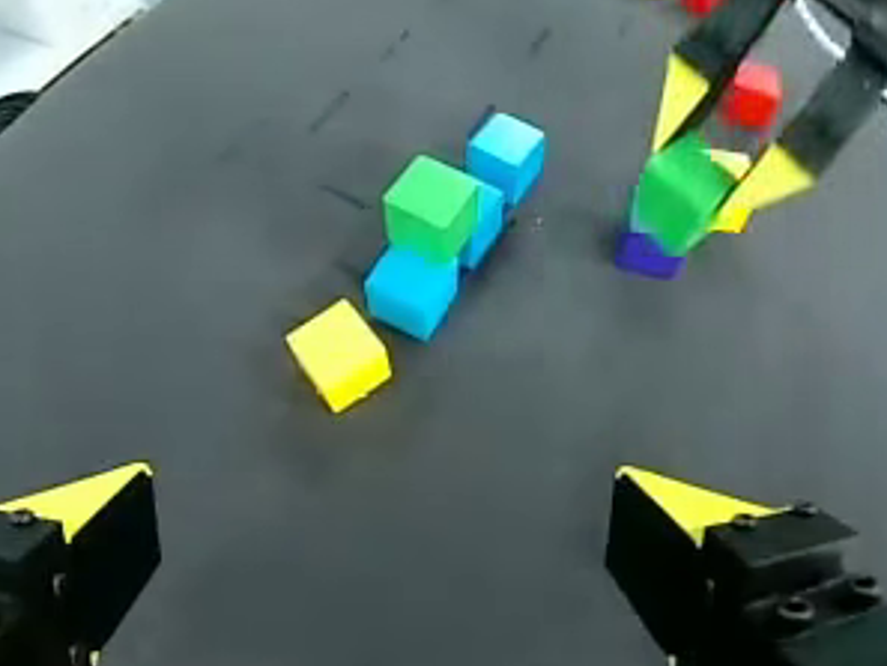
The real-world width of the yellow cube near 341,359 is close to 31 millimeters.
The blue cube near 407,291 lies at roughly 262 millimeters from the camera.
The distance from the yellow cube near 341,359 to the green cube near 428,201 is 72 millimeters.
